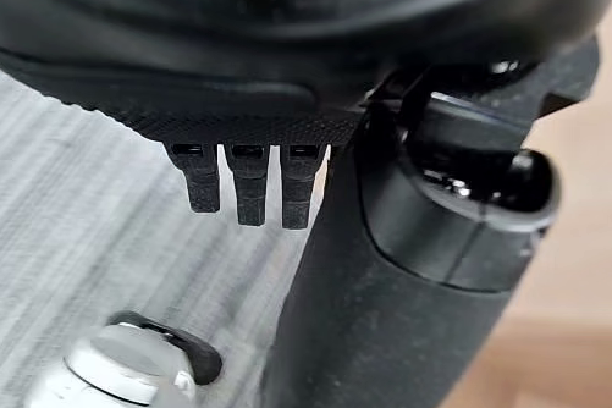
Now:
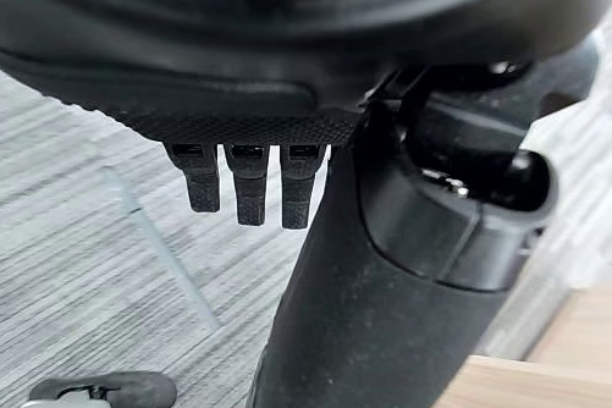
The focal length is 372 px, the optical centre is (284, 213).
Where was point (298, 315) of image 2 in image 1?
on the gripper
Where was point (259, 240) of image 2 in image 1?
hidden
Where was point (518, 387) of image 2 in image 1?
hidden
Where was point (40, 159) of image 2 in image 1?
out of view
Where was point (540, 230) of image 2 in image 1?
on the gripper
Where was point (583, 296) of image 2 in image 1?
hidden
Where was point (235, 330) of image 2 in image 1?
hidden
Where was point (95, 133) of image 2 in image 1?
out of view
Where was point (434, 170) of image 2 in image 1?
on the gripper
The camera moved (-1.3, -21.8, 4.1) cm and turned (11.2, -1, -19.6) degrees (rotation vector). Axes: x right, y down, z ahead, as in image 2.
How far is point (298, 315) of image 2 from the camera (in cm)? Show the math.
Match in image 1: it moves with the camera, so can't triangulate
Depth by eye ≈ 7.5 cm
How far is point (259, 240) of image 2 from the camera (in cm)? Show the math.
Match in image 1: hidden, so can't triangulate
Depth by eye ≈ 70.7 cm
